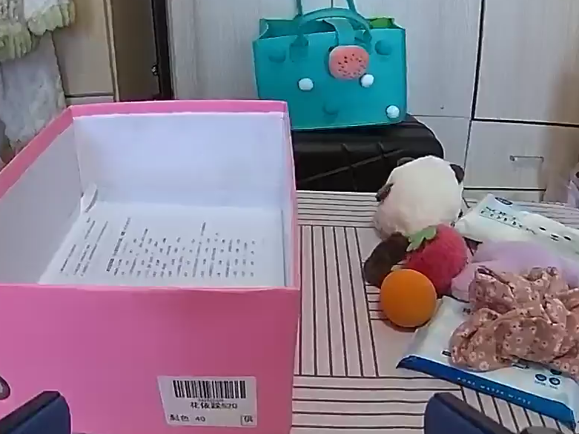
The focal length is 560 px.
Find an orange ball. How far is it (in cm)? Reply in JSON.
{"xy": [409, 295], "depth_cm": 37.2}
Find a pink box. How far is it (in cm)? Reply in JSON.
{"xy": [125, 271], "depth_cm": 44.5}
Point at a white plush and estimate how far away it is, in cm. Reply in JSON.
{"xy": [422, 191], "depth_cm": 44.5}
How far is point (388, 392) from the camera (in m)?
0.33
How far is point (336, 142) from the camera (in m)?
1.05
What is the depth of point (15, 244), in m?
0.38
